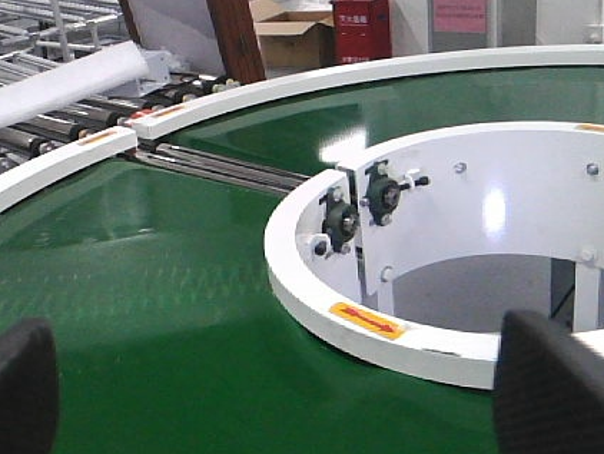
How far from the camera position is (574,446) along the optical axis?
0.101 m

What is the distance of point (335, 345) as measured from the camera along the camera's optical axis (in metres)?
0.716

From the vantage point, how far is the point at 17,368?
0.338 feet

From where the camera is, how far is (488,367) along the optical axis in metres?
0.631

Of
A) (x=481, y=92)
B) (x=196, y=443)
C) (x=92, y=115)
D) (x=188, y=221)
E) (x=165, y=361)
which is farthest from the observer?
(x=92, y=115)

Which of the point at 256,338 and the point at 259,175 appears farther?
the point at 259,175

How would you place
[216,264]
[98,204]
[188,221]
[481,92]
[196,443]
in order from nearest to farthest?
[196,443]
[216,264]
[188,221]
[98,204]
[481,92]

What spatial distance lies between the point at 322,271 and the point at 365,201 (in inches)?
6.17

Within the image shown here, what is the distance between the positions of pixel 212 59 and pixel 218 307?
4.387 feet

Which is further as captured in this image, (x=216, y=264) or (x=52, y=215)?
(x=52, y=215)

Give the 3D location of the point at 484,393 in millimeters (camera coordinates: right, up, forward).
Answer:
(160, -146, 642)

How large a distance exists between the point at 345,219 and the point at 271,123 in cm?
48.1

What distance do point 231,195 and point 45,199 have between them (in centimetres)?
33.0

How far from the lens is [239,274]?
87.8cm

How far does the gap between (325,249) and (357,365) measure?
30.2 cm

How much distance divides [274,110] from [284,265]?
2.500 ft

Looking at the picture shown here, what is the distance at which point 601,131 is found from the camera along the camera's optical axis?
107.9 centimetres

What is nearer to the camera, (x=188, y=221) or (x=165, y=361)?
(x=165, y=361)

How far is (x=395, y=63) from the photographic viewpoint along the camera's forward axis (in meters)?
1.633

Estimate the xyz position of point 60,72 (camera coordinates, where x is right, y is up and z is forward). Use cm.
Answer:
(-61.7, 39.5, 176.8)

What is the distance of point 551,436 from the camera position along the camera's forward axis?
0.352 ft

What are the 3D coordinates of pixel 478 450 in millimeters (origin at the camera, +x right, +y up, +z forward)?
(141, -179, 586)

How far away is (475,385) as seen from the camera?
64.4cm
